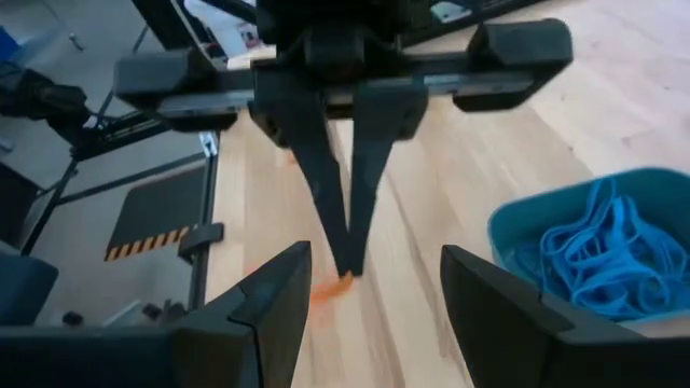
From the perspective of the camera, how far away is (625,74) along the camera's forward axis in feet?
1.36

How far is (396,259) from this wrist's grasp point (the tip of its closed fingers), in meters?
0.24

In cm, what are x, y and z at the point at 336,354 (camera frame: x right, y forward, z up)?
(-0.8, 30.2, -13.6)

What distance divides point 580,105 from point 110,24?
15.404ft

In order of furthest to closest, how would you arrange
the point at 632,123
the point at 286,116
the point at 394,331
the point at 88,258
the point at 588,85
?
the point at 88,258 > the point at 588,85 > the point at 632,123 > the point at 394,331 > the point at 286,116

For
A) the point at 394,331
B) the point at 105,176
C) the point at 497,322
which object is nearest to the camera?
the point at 497,322

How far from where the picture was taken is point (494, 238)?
288 mm

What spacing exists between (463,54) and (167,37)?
0.50 m

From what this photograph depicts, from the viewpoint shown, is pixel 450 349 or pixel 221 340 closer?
pixel 221 340

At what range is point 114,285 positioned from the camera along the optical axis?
1521 millimetres

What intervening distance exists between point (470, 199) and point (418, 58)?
245 mm

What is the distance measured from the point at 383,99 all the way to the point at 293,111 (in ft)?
0.12

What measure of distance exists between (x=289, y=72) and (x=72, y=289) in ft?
6.34

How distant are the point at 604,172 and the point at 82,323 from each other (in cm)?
181.9

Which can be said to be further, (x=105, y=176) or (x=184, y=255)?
(x=105, y=176)

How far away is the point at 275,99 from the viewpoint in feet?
0.46

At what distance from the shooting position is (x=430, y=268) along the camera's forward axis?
328 mm

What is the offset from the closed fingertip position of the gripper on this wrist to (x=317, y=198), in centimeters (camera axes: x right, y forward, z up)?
(-2.3, 3.7, 1.8)

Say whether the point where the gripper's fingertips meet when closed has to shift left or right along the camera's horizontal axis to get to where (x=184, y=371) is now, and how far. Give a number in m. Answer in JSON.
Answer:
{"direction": "left", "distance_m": 0.028}

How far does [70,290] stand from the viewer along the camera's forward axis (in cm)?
156.6

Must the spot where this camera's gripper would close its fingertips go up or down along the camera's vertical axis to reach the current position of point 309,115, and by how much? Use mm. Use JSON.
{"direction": "up", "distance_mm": 51}

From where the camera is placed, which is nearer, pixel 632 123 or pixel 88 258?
pixel 632 123

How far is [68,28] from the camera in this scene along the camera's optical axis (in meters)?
4.01

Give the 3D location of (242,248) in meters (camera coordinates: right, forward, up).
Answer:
(-0.120, 0.403, -0.060)

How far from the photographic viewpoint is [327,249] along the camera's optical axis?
1.218 feet

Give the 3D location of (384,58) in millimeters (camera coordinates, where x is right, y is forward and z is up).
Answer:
(16, 149, 59)

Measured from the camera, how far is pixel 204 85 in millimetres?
155
